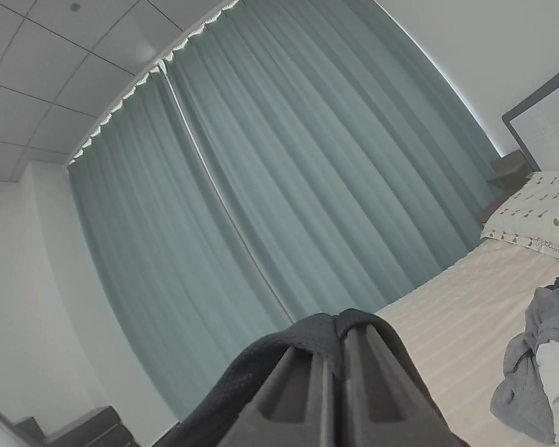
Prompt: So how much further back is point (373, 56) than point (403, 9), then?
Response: ~0.30 m

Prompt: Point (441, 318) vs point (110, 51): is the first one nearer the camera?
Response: yes

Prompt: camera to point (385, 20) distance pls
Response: ~1.38 m

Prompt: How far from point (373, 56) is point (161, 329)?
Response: ~2.70 m

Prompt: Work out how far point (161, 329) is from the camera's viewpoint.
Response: ~2.20 m

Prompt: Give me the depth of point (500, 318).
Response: ~0.54 m

